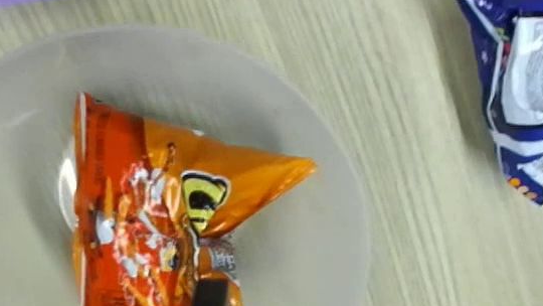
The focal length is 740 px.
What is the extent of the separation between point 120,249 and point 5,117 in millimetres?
87

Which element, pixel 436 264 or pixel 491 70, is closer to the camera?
pixel 491 70

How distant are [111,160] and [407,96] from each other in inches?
6.19

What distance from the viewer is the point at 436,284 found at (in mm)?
425

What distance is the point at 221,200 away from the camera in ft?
1.100

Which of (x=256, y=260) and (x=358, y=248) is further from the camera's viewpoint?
(x=256, y=260)

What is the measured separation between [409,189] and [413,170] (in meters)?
0.011

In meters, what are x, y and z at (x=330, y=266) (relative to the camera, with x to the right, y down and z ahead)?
(0.029, 0.057, 0.365)

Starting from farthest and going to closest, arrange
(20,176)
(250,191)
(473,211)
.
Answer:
(473,211), (20,176), (250,191)

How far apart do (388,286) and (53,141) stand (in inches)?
7.94

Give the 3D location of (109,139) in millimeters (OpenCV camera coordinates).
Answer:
(-75, -6, 346)

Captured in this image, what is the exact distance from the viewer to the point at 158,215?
0.339 meters

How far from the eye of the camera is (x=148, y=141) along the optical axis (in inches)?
13.66

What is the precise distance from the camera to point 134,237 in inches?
13.48

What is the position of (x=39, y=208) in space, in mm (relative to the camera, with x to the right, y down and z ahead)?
(-118, 29, 379)

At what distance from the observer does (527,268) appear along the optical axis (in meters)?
0.427

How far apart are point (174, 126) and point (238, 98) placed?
0.035 m

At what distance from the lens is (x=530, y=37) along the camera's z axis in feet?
1.092

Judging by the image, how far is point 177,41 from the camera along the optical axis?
338mm

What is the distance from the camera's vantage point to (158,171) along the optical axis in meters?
0.338

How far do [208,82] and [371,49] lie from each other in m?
0.085

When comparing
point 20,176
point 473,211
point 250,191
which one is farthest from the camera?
point 473,211
